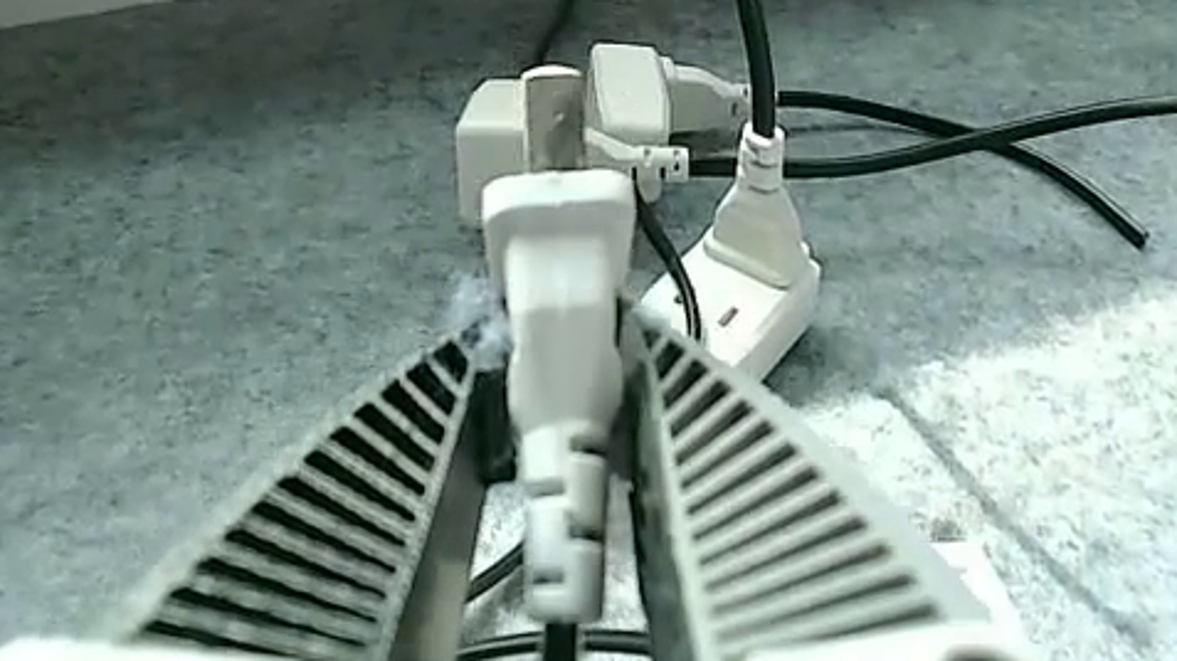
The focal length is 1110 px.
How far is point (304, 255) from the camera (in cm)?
29.5
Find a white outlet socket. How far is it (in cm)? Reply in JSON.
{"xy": [741, 282], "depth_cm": 26.1}
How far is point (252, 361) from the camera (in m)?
0.263
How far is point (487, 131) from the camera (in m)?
0.282
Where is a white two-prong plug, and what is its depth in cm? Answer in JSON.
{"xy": [561, 282], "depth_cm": 12.1}
